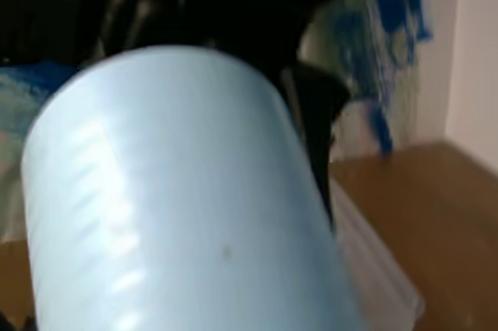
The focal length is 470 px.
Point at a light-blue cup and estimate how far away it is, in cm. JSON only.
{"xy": [193, 267], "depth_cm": 7.7}
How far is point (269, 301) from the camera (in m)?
0.075
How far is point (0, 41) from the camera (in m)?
0.221
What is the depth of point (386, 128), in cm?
96.1
